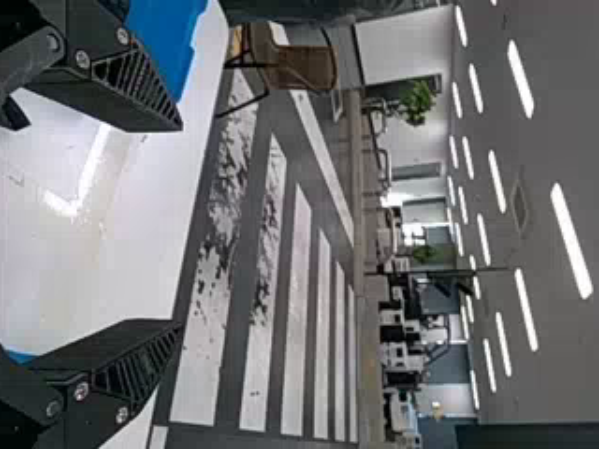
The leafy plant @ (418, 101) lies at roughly 818 cm from the camera.
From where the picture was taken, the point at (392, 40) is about 795 cm away.
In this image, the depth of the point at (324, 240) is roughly 492 cm.
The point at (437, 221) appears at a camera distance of 873 cm.
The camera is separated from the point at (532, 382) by 596 cm.
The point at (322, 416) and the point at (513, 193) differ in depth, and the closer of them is the point at (322, 416).
